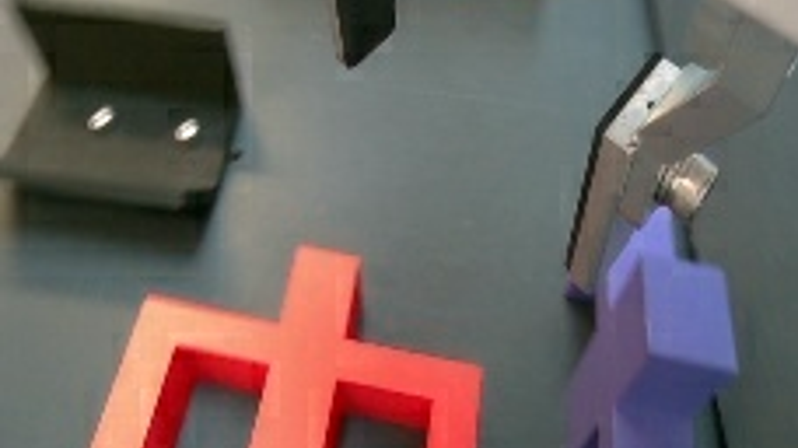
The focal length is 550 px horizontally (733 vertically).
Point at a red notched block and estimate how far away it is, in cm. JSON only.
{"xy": [309, 369], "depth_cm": 24.1}
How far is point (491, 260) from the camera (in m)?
0.31
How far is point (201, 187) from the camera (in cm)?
29.9
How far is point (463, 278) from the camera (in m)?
0.30
